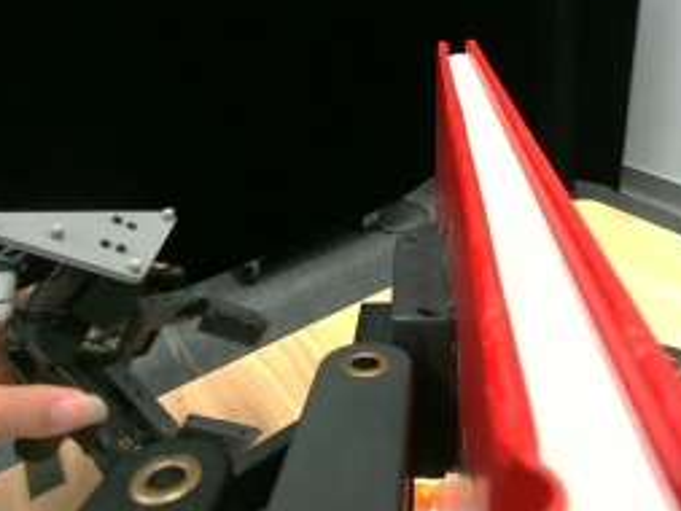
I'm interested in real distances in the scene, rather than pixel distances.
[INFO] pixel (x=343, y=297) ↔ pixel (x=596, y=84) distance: 86.2 cm
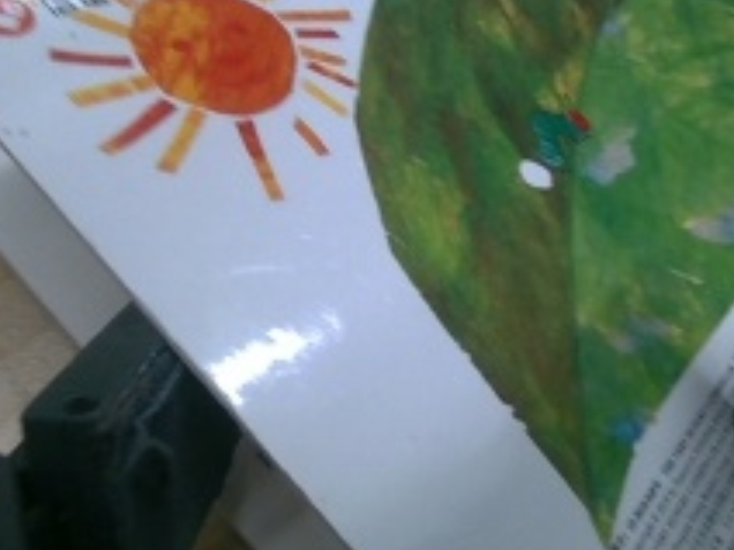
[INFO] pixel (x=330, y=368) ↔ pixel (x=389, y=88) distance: 4.0 cm
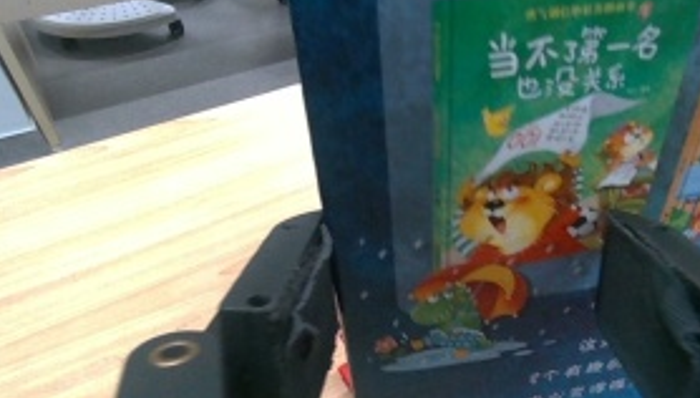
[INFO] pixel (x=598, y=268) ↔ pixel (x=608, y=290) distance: 1.1 cm
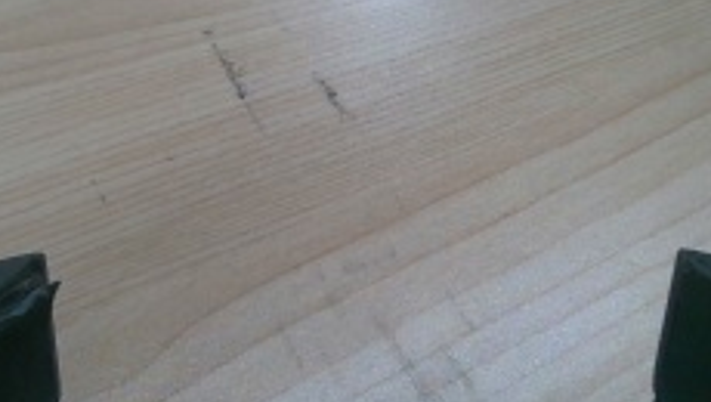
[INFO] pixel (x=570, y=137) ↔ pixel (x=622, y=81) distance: 2.7 cm
